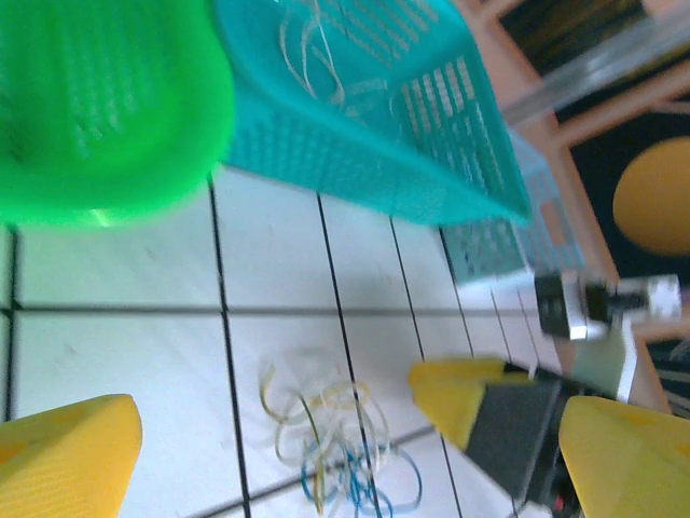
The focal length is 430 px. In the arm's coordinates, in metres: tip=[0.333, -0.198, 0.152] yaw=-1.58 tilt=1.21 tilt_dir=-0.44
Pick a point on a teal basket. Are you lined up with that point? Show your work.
Teal basket: pixel (401, 161)
Spot straight below the gripper: (95, 463)
Gap right in the image ≈ 0.081 m
Gap up in the image ≈ 0.157 m
Image right, in the arm's axes = (cos(yaw), sin(yaw)) = (cos(-1.58), sin(-1.58)) = (-0.009, -1.000)
Image up, in the arm's axes = (-sin(yaw), cos(yaw)) = (1.000, -0.009)
Move = gap right * image right + gap up * image up = 0.081 * (-0.009, -1.000) + 0.157 * (1.000, -0.009) = (0.156, -0.082) m
Goal = tip + move = (0.333, -0.198) + (0.156, -0.082) = (0.489, -0.280) m
Length of the move = sqrt(0.156^2 + (-0.082)^2) = 0.176 m
Lined up (within 0.02 m)? 0.176 >= 0.02, so no
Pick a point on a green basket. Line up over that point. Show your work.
Green basket: pixel (119, 118)
Spot straight below the gripper: (95, 463)
Gap right in the image ≈ -0.049 m (as if seen from straight overhead; perspective puts the point's pixel right of the landing spot)
Gap up in the image ≈ 0.124 m
Image right, in the arm's axes = (cos(yaw), sin(yaw)) = (cos(-1.58), sin(-1.58)) = (-0.009, -1.000)
Image up, in the arm's axes = (-sin(yaw), cos(yaw)) = (1.000, -0.009)
Move = gap right * image right + gap up * image up = -0.049 * (-0.009, -1.000) + 0.124 * (1.000, -0.009) = (0.124, 0.048) m
Goal = tip + move = (0.333, -0.198) + (0.124, 0.048) = (0.457, -0.150) m
Length of the move = sqrt(0.124^2 + 0.048^2) = 0.133 m
Lined up already (within 0.02 m)? 0.133 >= 0.02, so no
